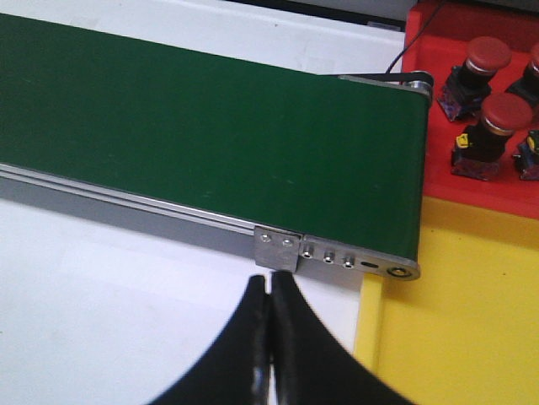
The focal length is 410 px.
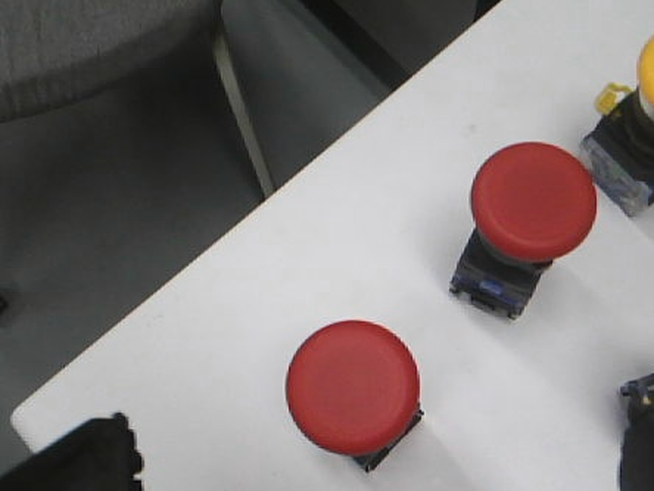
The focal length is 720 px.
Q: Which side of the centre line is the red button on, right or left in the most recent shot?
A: Right
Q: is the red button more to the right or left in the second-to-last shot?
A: Right
